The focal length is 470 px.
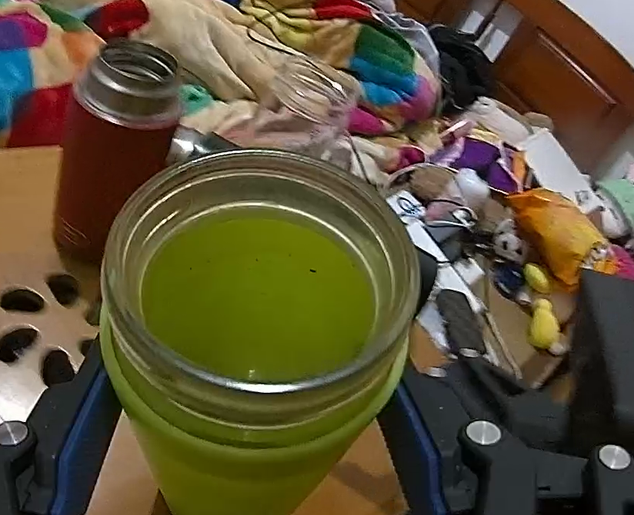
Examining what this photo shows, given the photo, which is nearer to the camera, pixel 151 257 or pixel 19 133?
pixel 151 257

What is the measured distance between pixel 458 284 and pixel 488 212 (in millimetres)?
275

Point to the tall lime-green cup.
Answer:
(257,370)

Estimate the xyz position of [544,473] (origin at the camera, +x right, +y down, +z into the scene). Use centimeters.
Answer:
(4.4, 4.1, 7.5)

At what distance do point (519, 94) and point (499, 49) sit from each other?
15.3cm

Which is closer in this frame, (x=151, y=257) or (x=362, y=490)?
(x=151, y=257)

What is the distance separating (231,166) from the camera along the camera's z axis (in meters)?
0.094

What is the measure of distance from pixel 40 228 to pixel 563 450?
0.308 meters

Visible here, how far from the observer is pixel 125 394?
0.281 ft

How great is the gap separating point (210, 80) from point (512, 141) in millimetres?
769

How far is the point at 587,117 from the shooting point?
1.080 m

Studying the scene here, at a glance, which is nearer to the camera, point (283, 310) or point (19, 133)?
point (283, 310)

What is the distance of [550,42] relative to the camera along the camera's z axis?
109.5 centimetres

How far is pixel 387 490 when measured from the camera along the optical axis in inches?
10.46

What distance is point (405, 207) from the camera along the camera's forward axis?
0.868m

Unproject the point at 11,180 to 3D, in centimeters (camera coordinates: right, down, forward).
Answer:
(-21.1, -5.1, 27.5)

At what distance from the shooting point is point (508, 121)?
107.2 centimetres

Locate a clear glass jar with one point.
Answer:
(315, 101)

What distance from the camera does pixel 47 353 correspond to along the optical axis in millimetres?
218
